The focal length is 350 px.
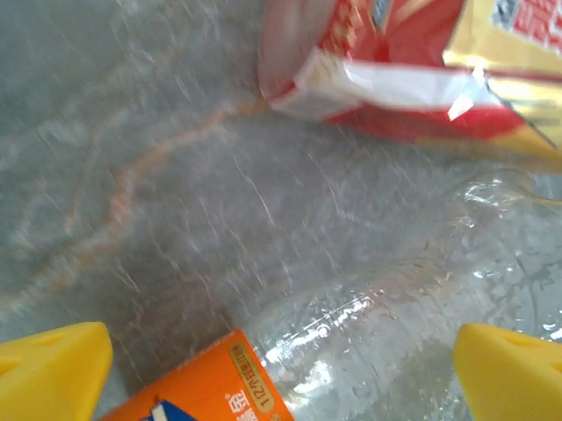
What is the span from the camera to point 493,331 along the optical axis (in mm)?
83

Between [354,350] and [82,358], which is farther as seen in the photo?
[354,350]

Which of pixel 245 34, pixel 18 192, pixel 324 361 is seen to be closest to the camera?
pixel 18 192

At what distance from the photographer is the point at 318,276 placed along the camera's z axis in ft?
0.49

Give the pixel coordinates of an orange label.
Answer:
(215, 386)

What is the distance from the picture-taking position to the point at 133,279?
0.402ft

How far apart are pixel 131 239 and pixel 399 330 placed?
127mm

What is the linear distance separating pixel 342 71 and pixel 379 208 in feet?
0.28

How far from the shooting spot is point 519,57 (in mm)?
96

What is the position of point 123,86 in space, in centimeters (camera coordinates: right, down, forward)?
(-5.2, -4.3, 11.7)

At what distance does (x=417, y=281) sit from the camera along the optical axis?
6.56 inches

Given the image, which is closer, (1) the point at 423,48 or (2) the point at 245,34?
(1) the point at 423,48

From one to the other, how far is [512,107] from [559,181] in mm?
136

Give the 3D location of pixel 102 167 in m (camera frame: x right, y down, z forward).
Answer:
(-0.059, -0.015, 0.116)

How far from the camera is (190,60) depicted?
0.12 meters

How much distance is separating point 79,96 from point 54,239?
48mm

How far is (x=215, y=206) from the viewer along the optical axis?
5.15 inches

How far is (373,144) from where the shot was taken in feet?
0.50
